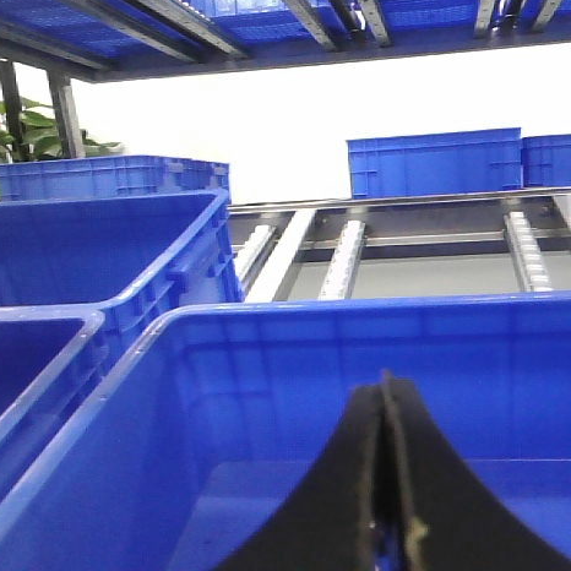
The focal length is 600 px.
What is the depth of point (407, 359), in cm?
49.5
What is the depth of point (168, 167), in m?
1.698
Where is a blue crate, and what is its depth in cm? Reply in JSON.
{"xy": [457, 161], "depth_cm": 150.6}
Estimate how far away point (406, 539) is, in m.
0.068
